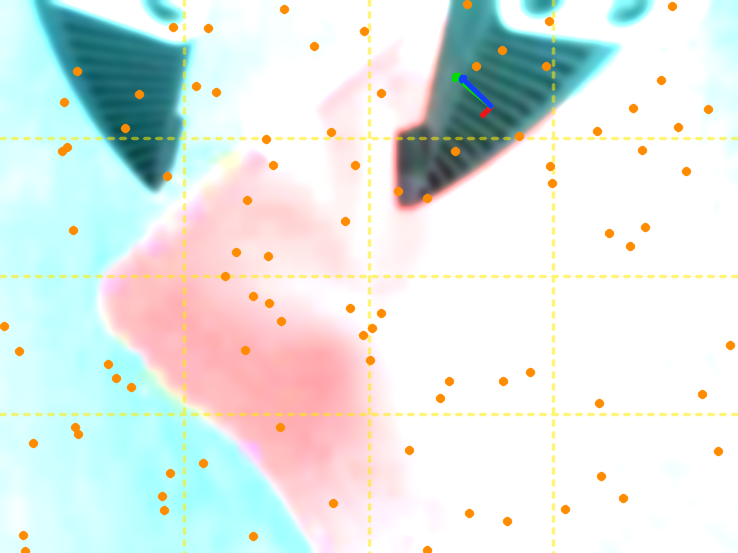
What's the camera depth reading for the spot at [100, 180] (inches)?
7.6 inches.

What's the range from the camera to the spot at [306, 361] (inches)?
7.6 inches.

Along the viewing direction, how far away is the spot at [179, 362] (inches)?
7.4 inches.

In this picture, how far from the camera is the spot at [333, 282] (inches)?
7.7 inches.

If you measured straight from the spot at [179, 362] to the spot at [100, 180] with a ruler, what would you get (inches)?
2.9 inches.

